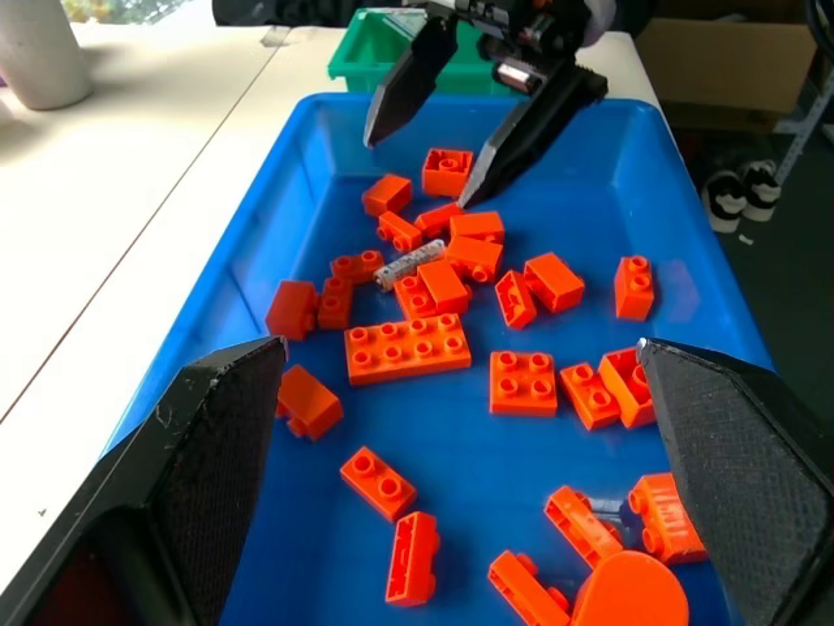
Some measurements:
the orange brick @ (366, 472) aperture needed: 1.5 cm
the orange brick @ (366, 472) maximum length: 3.0 cm
spatial distance the orange brick @ (366, 472) to the battery @ (433, 251): 13.7 cm
more distant of the battery / the shallow blue plastic bin @ (609, 194): The shallow blue plastic bin
